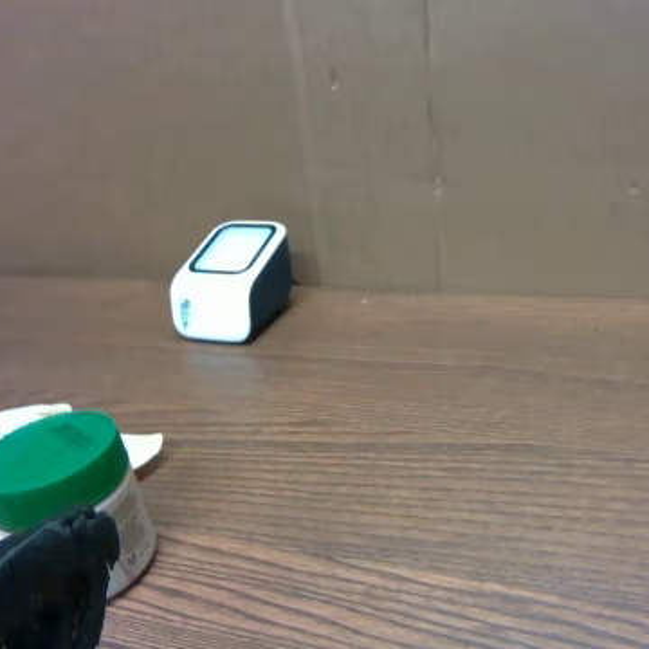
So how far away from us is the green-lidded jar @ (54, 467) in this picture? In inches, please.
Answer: 11.0 inches
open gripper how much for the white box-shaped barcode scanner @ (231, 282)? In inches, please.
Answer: 4.6 inches
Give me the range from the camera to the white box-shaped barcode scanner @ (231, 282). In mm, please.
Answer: 556 millimetres
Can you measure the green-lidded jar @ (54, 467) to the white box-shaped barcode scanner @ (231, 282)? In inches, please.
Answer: 11.7 inches
